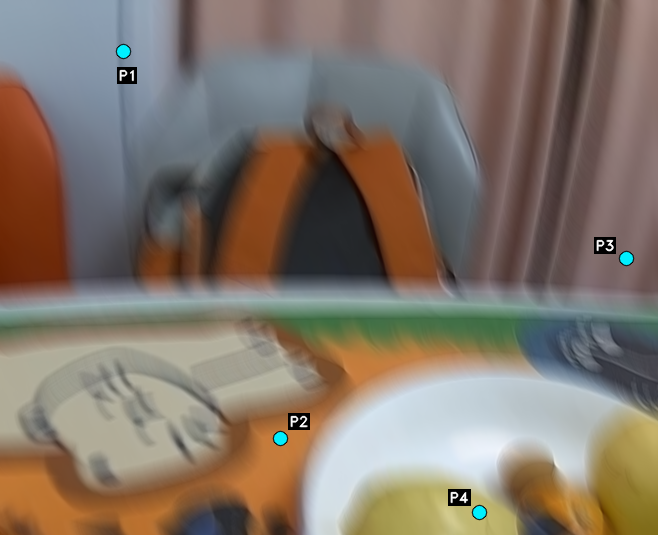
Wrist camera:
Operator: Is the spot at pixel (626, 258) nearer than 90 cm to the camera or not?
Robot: No
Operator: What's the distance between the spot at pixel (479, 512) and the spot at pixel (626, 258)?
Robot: 175.8 cm
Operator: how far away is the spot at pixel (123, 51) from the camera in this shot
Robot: 91.9 cm
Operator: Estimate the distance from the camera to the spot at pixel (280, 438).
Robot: 30.8 cm
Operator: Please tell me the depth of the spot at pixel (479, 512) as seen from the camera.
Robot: 17.8 cm
